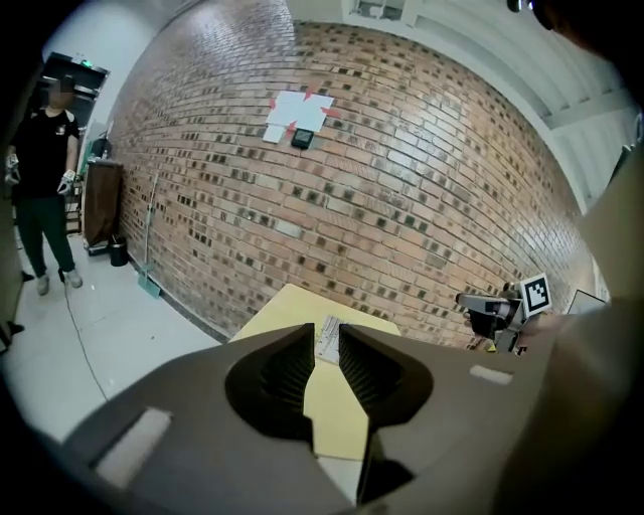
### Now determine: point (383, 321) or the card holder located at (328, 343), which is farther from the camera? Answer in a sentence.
In terms of distance to the camera, between point (383, 321) and the card holder located at (328, 343) the larger belongs to point (383, 321).

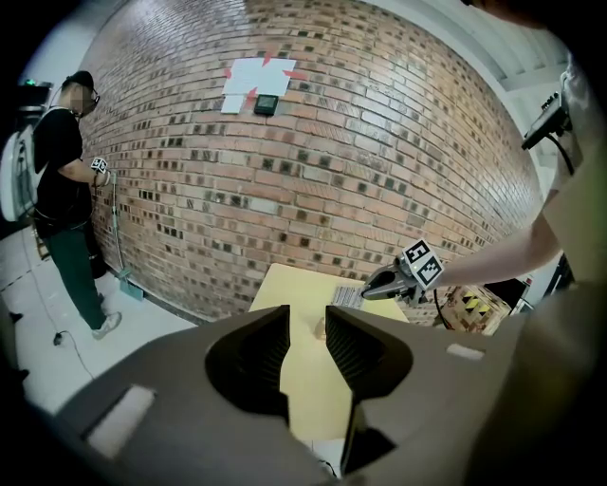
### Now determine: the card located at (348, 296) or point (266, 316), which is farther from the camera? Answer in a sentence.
In terms of distance to the camera, between the card located at (348, 296) and point (266, 316) the larger belongs to the card located at (348, 296).

